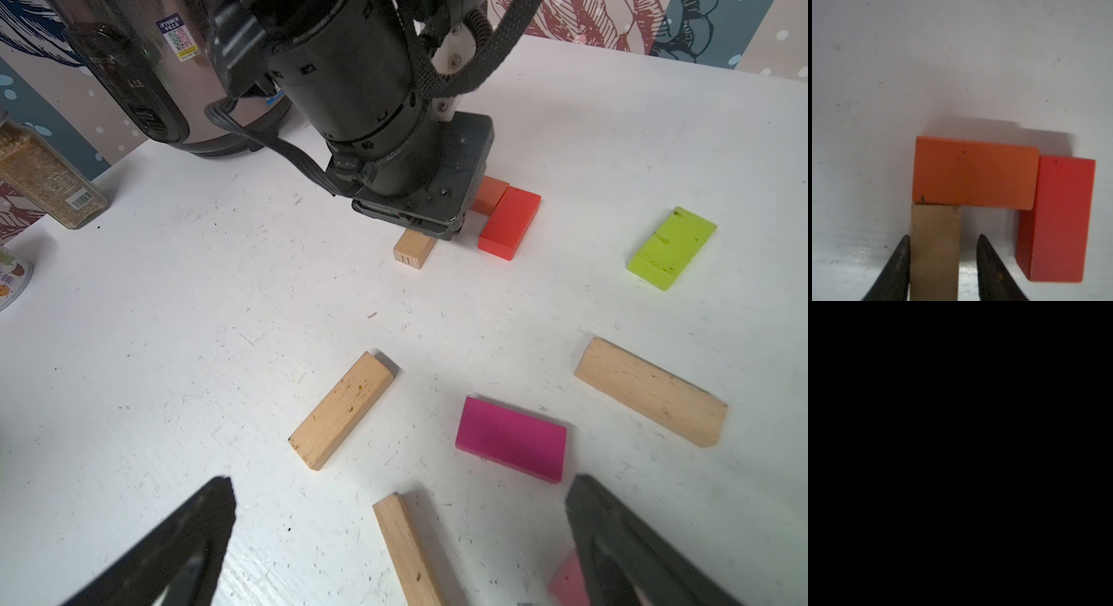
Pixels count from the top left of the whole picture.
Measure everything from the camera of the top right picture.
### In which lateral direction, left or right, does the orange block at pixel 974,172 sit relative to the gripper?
right

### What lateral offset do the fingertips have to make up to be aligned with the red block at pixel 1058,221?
right by 56 millimeters

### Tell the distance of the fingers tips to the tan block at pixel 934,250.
about 16 millimeters

